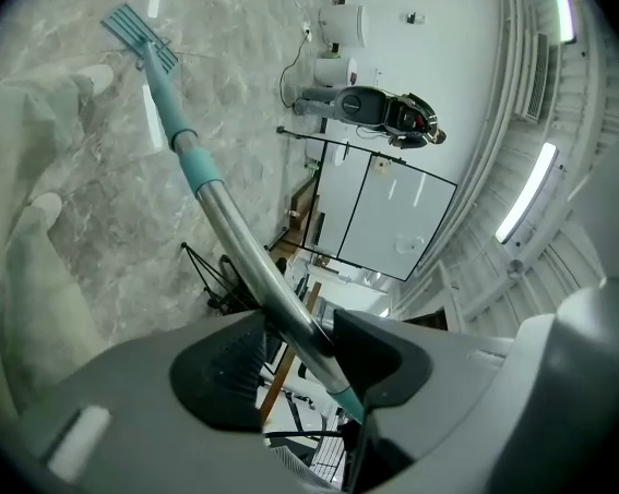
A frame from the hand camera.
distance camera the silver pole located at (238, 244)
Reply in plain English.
It's 9.2 cm away.

